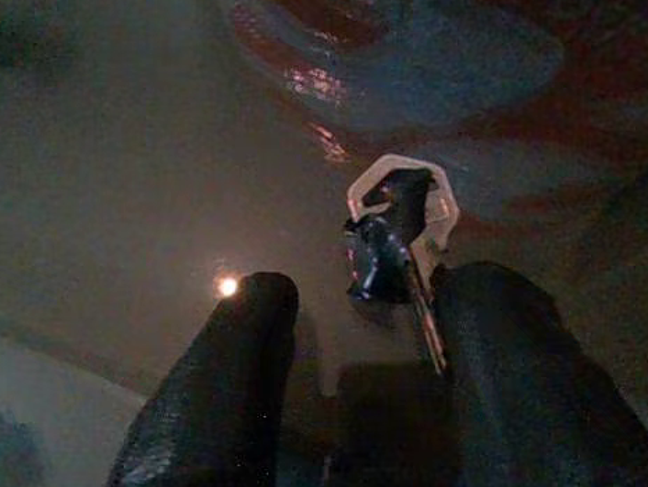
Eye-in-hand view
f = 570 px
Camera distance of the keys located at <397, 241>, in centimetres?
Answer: 10.3 cm
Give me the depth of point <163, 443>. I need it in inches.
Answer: 2.4 in
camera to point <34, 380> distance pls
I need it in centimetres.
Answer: 12.6 cm
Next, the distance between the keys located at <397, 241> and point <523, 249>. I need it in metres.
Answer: 0.041 m
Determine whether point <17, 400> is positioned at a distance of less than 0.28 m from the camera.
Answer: yep
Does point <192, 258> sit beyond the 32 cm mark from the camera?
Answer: nope
